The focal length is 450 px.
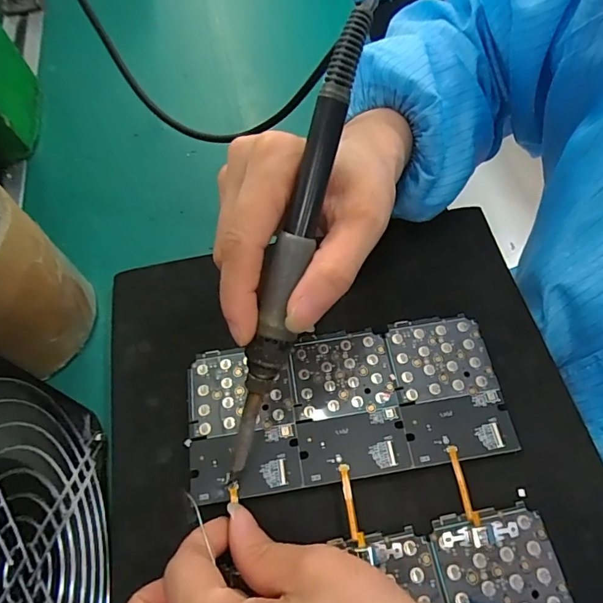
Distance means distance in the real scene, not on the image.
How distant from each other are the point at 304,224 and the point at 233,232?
29 mm

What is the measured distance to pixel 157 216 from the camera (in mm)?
330

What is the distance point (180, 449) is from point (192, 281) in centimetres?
10.5

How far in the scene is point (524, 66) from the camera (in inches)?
10.61

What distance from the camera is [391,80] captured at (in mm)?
246

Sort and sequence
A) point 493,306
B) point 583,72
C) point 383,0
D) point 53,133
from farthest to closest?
point 383,0 → point 53,133 → point 493,306 → point 583,72

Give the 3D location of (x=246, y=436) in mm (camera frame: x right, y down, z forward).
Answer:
(-26, 63, 213)

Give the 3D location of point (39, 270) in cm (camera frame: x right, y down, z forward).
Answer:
(-13.4, -1.6, 23.8)

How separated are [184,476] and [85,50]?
40.1 cm

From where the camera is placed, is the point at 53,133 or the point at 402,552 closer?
the point at 402,552

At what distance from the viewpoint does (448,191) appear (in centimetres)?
27.4

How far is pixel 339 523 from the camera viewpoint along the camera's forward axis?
21.8 cm

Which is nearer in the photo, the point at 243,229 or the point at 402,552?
the point at 243,229

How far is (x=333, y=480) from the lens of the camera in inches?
8.83

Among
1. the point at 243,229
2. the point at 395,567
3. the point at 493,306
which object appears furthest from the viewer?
the point at 493,306

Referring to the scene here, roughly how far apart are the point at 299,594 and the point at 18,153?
36.6 cm

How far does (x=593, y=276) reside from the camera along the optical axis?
0.218m

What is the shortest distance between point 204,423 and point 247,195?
12.5 cm

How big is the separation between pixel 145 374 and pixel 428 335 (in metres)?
0.163

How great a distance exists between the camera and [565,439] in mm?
226

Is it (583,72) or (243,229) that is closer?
(243,229)

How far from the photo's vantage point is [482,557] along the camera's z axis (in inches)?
7.99

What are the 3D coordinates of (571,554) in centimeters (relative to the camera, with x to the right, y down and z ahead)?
(12.7, 11.9, 20.7)
